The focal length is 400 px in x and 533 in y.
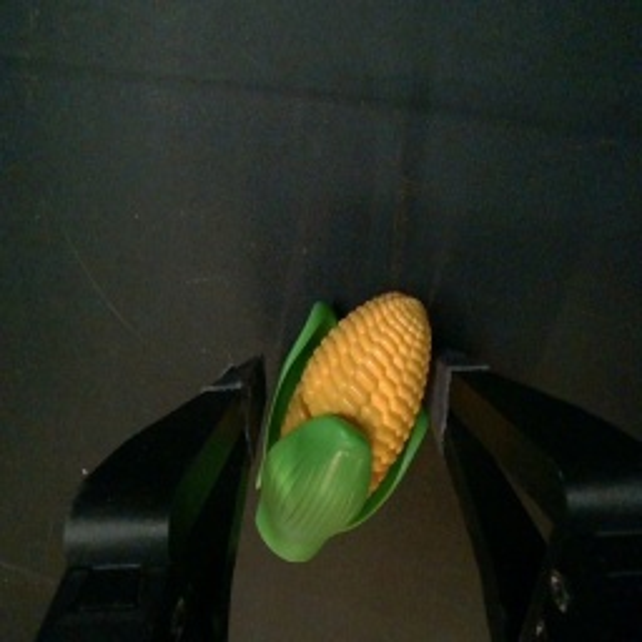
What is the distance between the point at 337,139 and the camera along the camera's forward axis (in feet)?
0.421

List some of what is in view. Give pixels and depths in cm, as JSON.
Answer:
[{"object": "corn", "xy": [349, 415], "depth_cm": 11.2}, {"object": "black table", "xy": [151, 151], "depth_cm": 14.6}]

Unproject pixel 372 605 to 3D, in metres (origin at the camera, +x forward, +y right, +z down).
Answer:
(0.177, 0.022, 0.097)

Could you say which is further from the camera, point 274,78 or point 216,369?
point 216,369

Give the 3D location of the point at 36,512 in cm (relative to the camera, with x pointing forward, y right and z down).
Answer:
(22.4, -16.5, 8.3)

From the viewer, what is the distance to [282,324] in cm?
15.1

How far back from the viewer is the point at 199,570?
0.330 feet

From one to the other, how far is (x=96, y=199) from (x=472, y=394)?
151 millimetres

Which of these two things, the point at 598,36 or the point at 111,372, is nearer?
the point at 598,36

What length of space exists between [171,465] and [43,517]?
0.203m

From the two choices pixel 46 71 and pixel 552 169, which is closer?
pixel 552 169

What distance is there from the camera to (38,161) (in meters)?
0.161

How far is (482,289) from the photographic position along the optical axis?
12.9 centimetres

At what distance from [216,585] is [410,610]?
108 millimetres

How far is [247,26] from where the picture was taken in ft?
0.413

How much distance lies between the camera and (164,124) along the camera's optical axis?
0.142 m

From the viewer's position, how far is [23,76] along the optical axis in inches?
5.99

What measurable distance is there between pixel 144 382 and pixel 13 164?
87 millimetres
